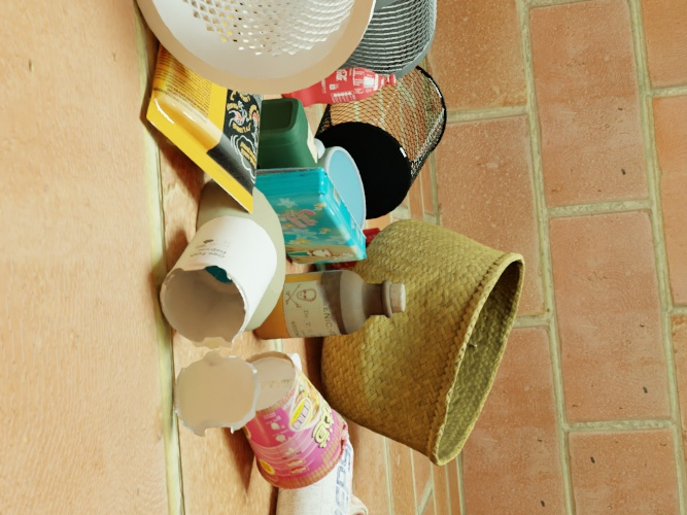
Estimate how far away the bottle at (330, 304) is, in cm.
98.3
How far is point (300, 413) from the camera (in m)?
0.85
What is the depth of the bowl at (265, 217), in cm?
90.1
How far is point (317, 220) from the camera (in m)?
1.04
